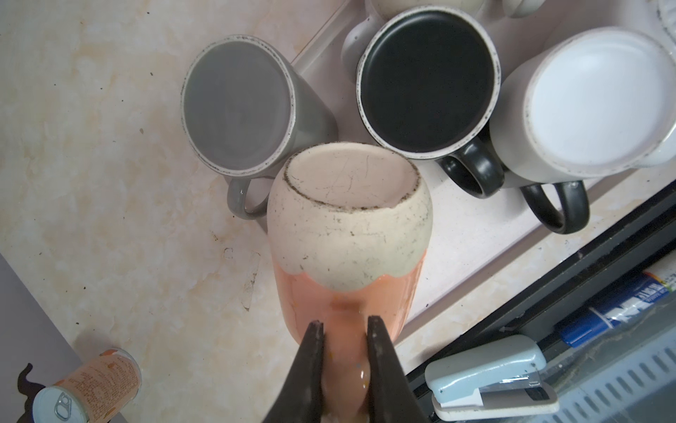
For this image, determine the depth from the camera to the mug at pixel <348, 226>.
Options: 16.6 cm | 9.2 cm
9.2 cm
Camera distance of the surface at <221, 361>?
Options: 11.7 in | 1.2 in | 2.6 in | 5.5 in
11.7 in
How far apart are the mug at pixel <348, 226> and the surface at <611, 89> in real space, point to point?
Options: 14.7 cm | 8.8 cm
14.7 cm
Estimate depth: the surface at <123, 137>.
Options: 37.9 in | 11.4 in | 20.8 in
11.4 in
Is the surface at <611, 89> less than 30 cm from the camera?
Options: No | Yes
Yes
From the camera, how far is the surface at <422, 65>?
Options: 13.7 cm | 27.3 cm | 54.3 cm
13.7 cm
